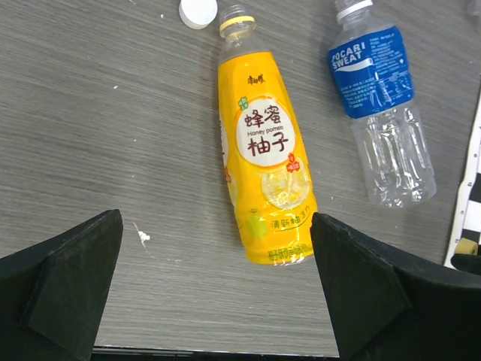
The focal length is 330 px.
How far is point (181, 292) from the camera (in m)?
0.297
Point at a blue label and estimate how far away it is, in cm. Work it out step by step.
Location: (367, 62)
Edges: (361, 37), (385, 110)
Apparent size = sqrt((385 - 361)^2 + (110 - 37)^2) = 77 px
Physical size: about 6.7 cm
Depth = focal length * physical size / apparent size = 330 * 6.7 / 77 = 28.7 cm
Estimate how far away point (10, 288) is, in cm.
7.2
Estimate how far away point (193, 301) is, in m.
0.302
